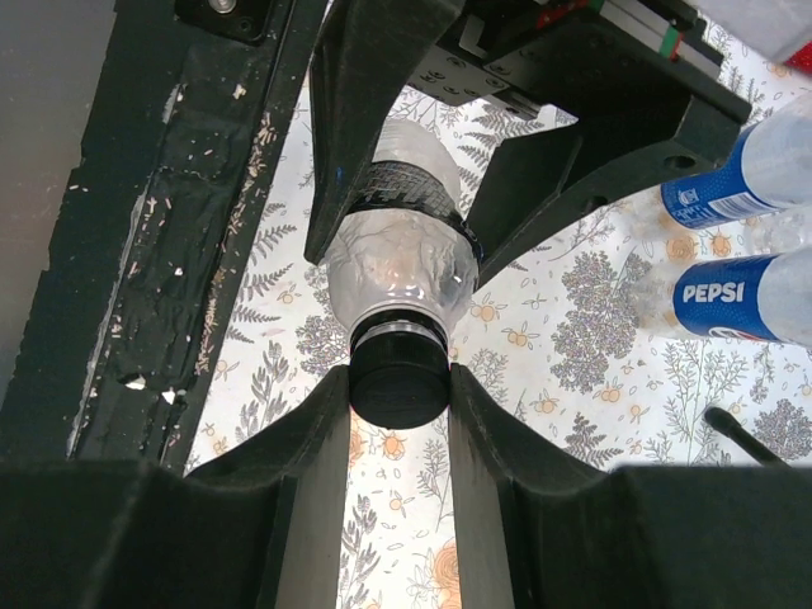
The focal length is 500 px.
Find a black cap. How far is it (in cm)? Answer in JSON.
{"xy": [399, 368], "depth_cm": 13.4}
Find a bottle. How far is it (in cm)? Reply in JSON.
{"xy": [754, 297], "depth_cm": 28.9}
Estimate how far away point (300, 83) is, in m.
0.39
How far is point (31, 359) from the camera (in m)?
0.37
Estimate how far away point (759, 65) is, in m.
0.44
